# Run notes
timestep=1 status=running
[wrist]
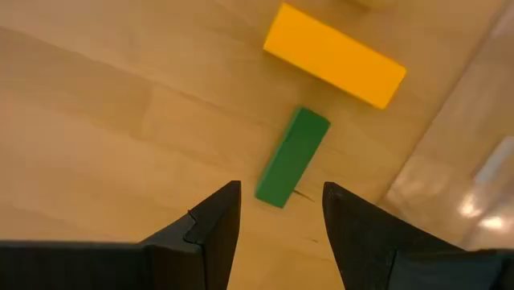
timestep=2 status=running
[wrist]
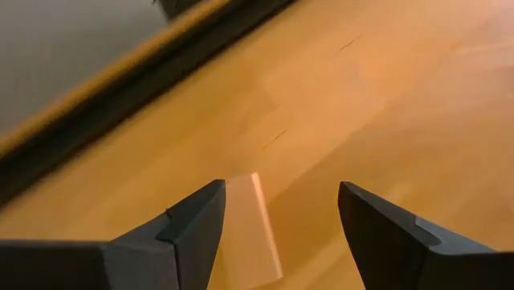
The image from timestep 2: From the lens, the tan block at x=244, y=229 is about 17 cm away.
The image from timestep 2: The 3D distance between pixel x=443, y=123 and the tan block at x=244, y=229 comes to 17 cm.
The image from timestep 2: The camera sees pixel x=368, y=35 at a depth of 19 cm.
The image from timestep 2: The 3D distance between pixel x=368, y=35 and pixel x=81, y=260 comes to 22 cm.
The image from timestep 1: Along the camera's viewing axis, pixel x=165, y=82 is 20 cm out.
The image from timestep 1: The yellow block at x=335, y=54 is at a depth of 18 cm.
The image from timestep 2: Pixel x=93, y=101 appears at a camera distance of 15 cm.
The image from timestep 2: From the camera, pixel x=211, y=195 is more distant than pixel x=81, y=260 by 5 cm.
